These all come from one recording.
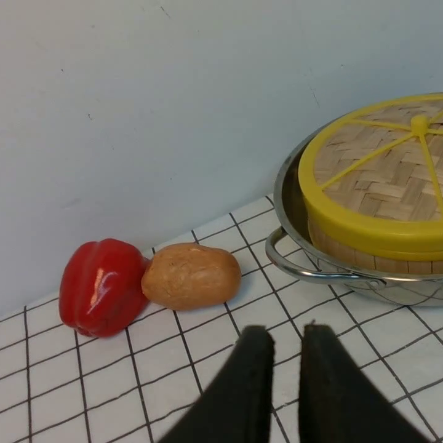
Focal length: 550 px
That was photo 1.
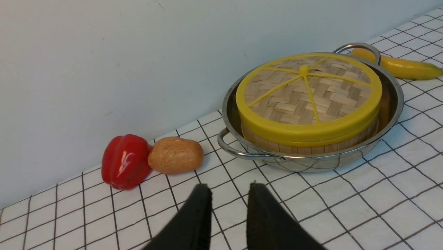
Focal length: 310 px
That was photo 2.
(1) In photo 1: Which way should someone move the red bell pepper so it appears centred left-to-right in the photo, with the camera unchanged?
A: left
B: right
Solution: B
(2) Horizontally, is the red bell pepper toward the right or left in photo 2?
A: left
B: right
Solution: A
